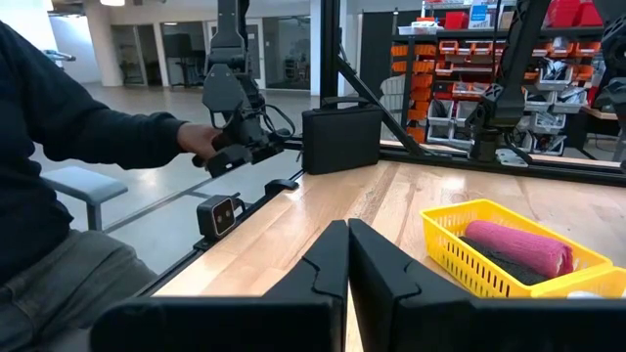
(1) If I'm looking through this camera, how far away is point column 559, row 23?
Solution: 1.755 m.
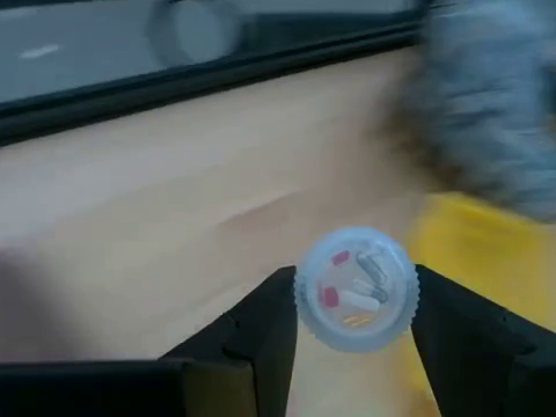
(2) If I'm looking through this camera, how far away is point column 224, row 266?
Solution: 0.268 m.
